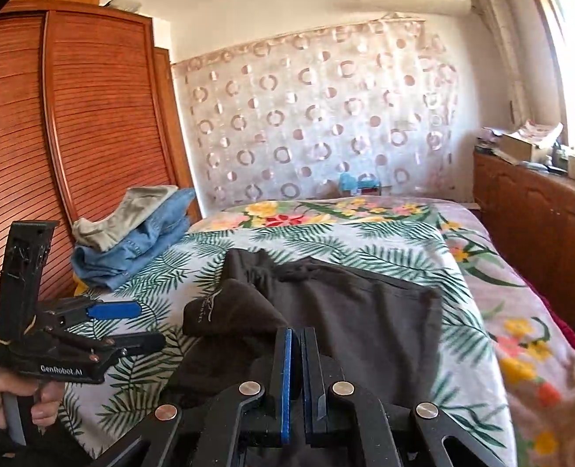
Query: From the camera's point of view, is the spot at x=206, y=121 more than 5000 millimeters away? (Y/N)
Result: N
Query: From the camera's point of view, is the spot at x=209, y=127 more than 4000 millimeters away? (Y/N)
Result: N
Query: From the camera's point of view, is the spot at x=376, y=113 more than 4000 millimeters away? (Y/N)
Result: N
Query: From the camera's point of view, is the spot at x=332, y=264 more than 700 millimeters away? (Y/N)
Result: N
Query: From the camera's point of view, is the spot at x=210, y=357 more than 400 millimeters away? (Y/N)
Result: N
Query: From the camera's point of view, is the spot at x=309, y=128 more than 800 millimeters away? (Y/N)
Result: Y
